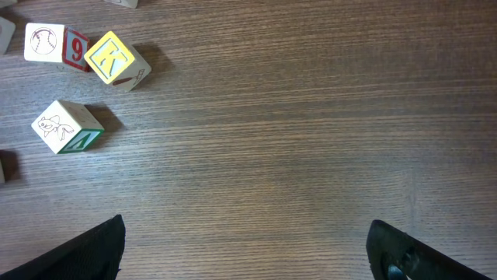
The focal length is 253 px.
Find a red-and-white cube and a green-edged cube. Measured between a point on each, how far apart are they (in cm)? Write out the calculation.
Red-and-white cube: at (54, 44), depth ≈ 19.0 cm
Green-edged cube: at (68, 126), depth ≈ 18.9 cm
Offset across the image ≈ 6.4 cm
Depth offset = 19.0 - 18.9 = 0.1 cm
Total distance = sqrt(offset across the image^2 + depth offset^2) = sqrt(6.4^2 + 0.1^2) = 6.4 cm
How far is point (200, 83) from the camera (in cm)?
21.5
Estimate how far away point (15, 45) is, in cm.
22.3
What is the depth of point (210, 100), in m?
0.21
